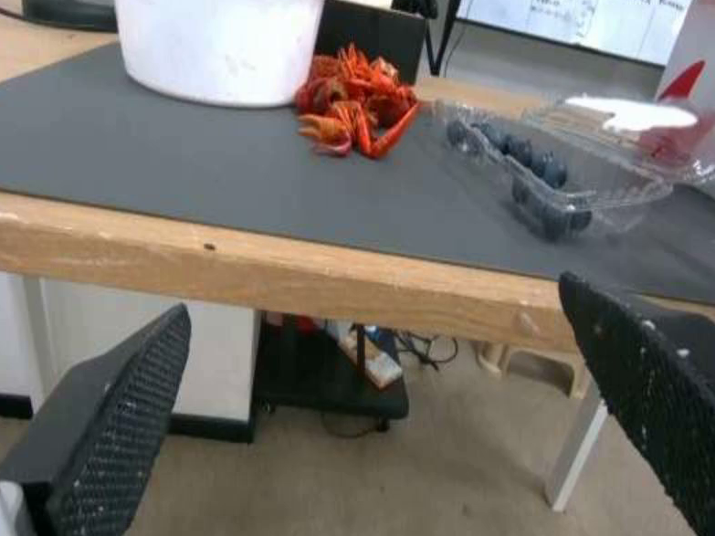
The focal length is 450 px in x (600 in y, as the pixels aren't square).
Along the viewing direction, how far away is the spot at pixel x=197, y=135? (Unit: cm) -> Approx. 35 centimeters
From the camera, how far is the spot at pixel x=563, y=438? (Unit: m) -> Approx. 1.43 meters
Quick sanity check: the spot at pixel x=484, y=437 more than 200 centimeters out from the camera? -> No
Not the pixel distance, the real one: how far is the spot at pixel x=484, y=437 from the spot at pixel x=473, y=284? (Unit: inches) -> Approx. 48 inches
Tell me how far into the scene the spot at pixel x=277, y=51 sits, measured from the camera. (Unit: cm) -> Approx. 41 centimeters
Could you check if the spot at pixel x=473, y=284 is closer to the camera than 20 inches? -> Yes
